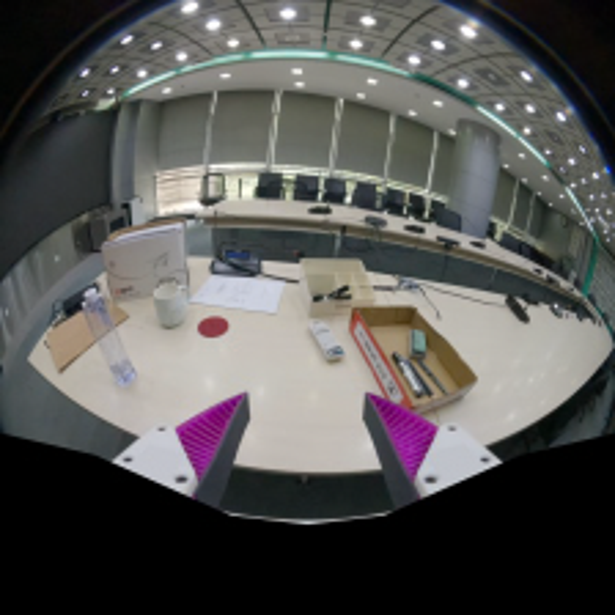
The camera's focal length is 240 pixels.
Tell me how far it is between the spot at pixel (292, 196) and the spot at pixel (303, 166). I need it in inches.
They're about 31 in apart.
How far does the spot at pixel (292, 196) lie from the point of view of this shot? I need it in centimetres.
The depth is 472 cm.
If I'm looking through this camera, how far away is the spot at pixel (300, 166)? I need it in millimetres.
Approximately 4633 mm.
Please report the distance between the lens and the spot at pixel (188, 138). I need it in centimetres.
The camera is 371 cm from the spot at pixel (188, 138).
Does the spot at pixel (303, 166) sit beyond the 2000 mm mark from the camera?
yes
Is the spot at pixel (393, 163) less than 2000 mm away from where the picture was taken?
no
